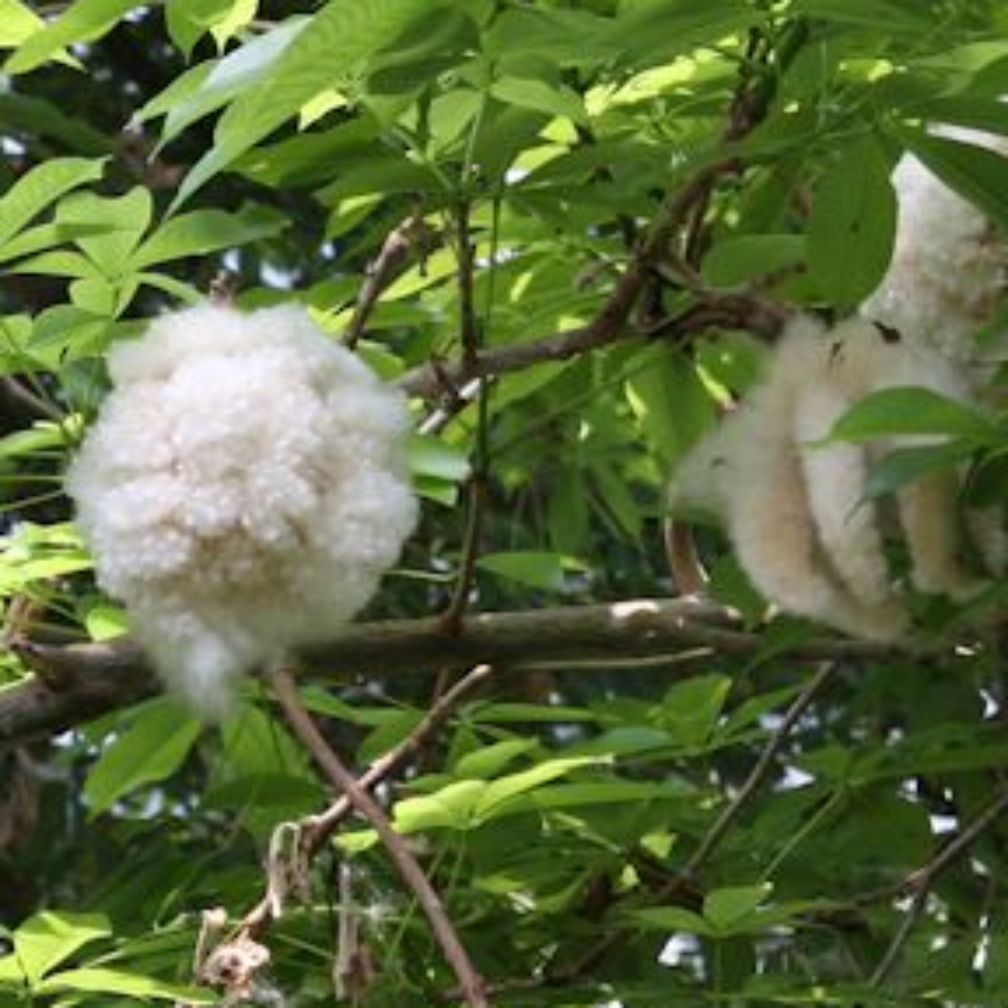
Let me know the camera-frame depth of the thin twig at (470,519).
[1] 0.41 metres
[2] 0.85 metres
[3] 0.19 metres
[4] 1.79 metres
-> 4
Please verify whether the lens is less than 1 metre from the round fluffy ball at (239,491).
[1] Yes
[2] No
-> 2
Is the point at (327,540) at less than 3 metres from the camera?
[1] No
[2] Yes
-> 2
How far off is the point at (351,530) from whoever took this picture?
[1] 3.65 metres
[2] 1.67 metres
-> 2
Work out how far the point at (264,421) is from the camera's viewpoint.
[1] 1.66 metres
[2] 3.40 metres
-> 1
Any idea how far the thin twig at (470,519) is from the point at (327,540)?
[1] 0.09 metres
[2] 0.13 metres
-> 2
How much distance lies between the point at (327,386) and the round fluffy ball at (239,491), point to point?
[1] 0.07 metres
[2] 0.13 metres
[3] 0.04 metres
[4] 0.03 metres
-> 1
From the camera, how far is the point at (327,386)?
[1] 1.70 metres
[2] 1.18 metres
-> 1
